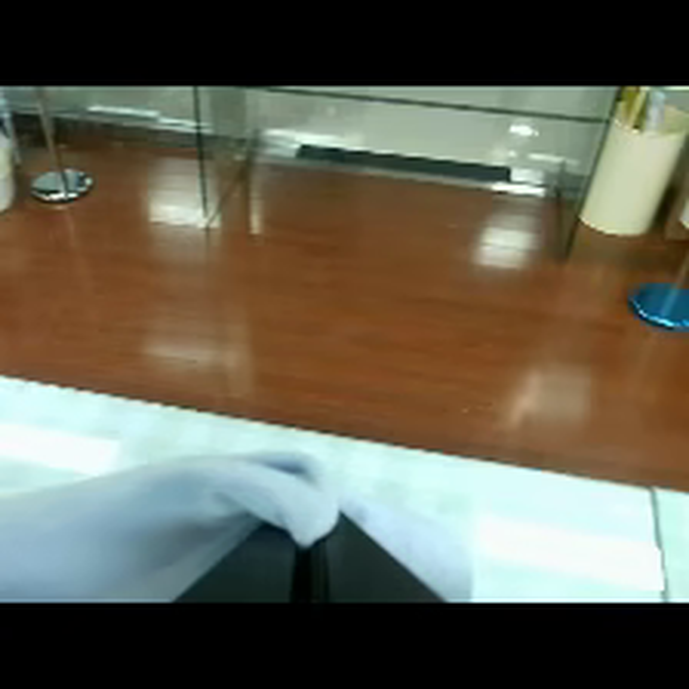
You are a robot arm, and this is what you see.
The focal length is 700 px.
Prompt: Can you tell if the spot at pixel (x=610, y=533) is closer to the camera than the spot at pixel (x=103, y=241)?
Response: yes

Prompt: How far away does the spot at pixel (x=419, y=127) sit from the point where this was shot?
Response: 156 cm

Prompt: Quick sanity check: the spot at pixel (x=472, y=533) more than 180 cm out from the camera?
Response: no

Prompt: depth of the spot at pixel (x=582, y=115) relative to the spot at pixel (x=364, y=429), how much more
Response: 49 cm

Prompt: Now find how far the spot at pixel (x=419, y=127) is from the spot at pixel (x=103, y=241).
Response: 74 cm

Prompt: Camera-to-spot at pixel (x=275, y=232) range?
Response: 136 cm

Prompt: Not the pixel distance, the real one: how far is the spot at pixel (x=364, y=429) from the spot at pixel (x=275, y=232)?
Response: 54 cm

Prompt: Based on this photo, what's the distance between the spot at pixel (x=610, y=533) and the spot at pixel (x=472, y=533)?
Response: 16 cm

